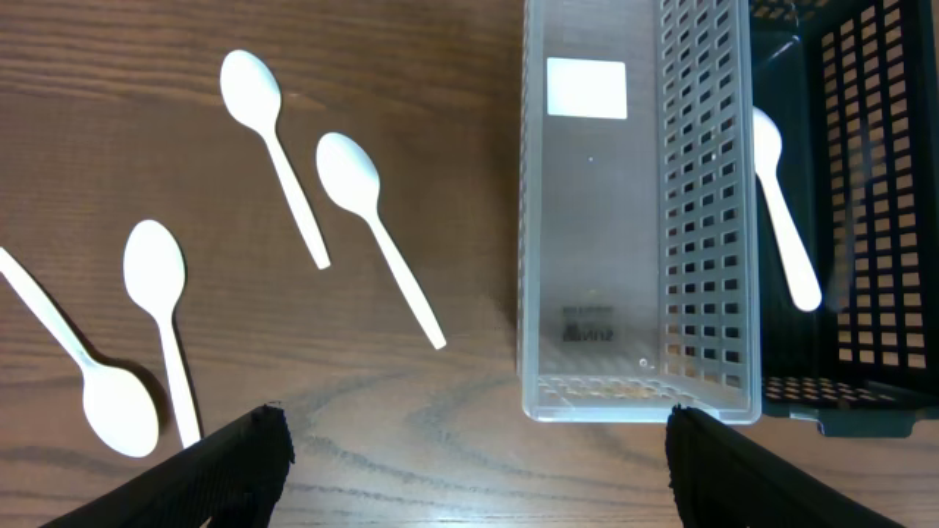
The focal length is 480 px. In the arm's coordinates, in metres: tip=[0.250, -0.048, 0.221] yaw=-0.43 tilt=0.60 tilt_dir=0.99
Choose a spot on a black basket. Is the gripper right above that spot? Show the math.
Black basket: pixel (845, 88)
Where the gripper would land: (435, 358)
Offset right in the picture: about 0.285 m
Offset up in the picture: about 0.191 m
Picture right, in the arm's axes = (cos(yaw), sin(yaw)) = (cos(-0.43), sin(-0.43)) = (0.909, -0.417)
Picture up, in the arm's axes = (-sin(yaw), cos(yaw)) = (0.417, 0.909)
Move = offset right * picture right + offset up * picture up = 0.285 * (0.909, -0.417) + 0.191 * (0.417, 0.909) = (0.339, 0.055) m
New position = tip + move = (0.250, -0.048) + (0.339, 0.055) = (0.589, 0.007) m
Length of the move = sqrt(0.339^2 + 0.055^2) = 0.343 m
Lined up (within 0.02 m)? 0.343 >= 0.02, so no
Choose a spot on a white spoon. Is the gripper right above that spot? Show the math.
White spoon: pixel (344, 163)
Where the gripper would land: (435, 358)
Offset right in the picture: about -0.066 m
Offset up in the picture: about 0.132 m
Picture right, in the arm's axes = (cos(yaw), sin(yaw)) = (cos(-0.43), sin(-0.43)) = (0.909, -0.417)
Picture up, in the arm's axes = (-sin(yaw), cos(yaw)) = (0.417, 0.909)
Move = offset right * picture right + offset up * picture up = -0.066 * (0.909, -0.417) + 0.132 * (0.417, 0.909) = (-0.005, 0.148) m
New position = tip + move = (0.250, -0.048) + (-0.005, 0.148) = (0.245, 0.100) m
Length of the move = sqrt((-0.005)^2 + 0.148^2) = 0.148 m
Lined up (within 0.02 m)? 0.148 >= 0.02, so no
